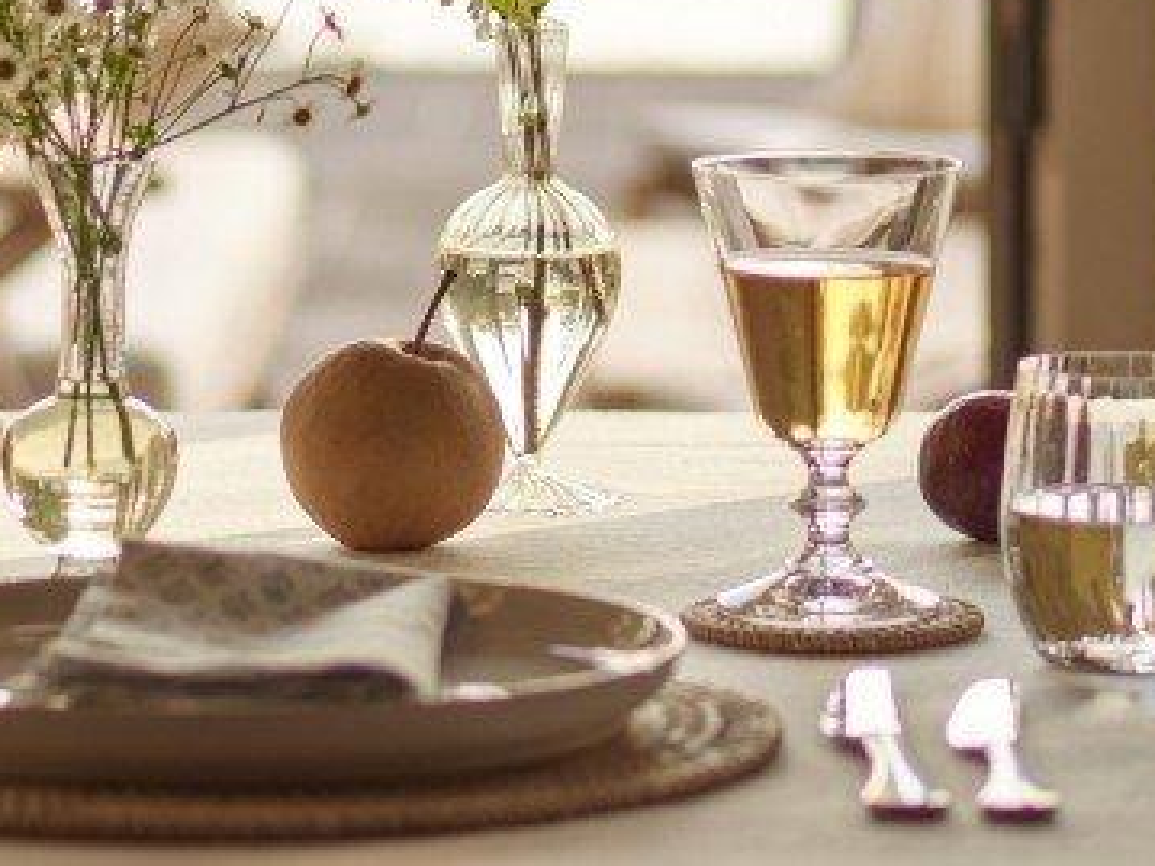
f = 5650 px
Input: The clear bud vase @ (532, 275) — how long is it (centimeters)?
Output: 19.0 centimeters
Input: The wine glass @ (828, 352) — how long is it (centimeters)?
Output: 16.5 centimeters
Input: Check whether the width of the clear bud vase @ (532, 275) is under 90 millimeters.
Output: yes
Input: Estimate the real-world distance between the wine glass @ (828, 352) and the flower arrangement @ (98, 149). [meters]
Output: 0.279 meters
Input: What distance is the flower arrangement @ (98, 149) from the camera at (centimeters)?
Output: 204.1 centimeters
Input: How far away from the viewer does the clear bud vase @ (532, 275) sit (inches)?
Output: 87.2 inches
